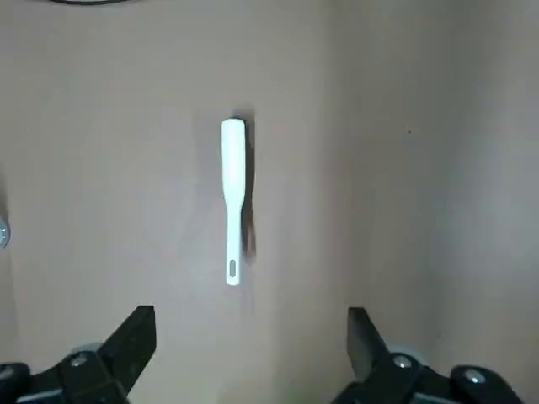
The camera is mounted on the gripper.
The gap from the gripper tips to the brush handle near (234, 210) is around 0.409 metres.
